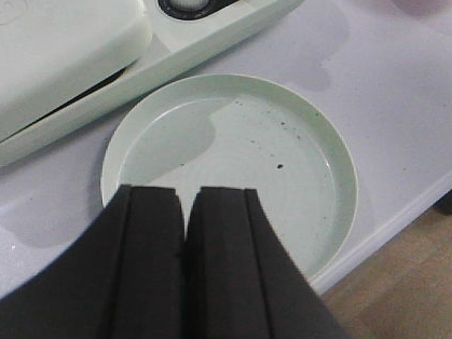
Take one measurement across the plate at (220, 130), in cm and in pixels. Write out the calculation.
Real size ~ 18.2 cm
Opposite edges: (123, 119), (355, 203)
Apparent size = sqrt((355 - 123)**2 + (203 - 119)**2) = 247 px
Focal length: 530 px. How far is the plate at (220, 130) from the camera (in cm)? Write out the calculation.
Depth = focal length * real size / apparent size = 530 * 18.2 / 247 = 39.1 cm
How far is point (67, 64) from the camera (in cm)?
34.7
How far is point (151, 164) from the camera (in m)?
0.41
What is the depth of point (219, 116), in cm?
43.3
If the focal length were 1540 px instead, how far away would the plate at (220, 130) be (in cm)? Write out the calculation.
Depth = focal length * real size / apparent size = 1540 * 18.2 / 247 = 113.5 cm
